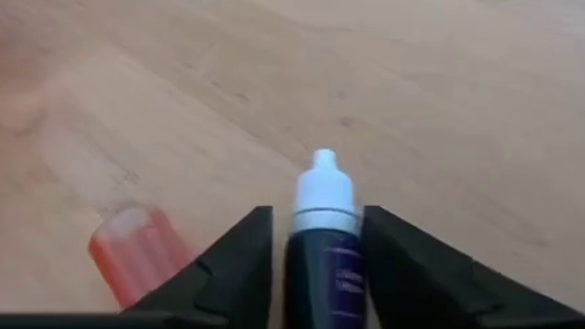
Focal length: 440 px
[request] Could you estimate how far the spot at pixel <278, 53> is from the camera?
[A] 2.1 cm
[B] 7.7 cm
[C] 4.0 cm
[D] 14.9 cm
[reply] [D]
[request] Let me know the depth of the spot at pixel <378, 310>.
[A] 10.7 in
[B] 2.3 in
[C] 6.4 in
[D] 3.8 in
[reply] [D]
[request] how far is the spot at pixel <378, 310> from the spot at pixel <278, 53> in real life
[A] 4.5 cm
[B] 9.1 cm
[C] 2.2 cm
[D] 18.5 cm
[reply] [B]
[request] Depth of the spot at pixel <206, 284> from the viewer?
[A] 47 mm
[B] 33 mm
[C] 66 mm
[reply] [C]
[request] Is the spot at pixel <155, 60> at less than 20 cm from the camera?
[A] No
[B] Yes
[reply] [B]
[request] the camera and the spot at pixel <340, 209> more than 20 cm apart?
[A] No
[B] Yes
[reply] [A]
